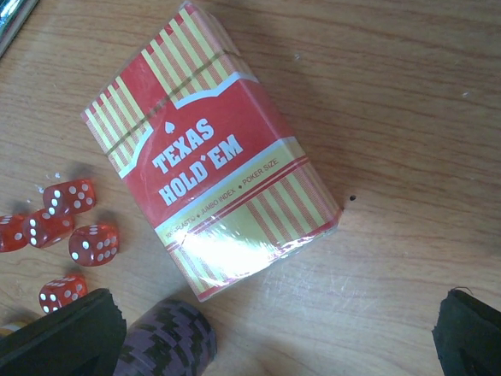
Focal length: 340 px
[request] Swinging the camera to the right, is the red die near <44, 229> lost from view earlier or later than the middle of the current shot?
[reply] earlier
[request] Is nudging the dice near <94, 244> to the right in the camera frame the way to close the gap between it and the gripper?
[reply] yes
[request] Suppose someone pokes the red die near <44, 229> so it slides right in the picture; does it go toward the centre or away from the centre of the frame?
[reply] toward the centre
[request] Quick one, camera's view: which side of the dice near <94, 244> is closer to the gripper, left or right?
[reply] right
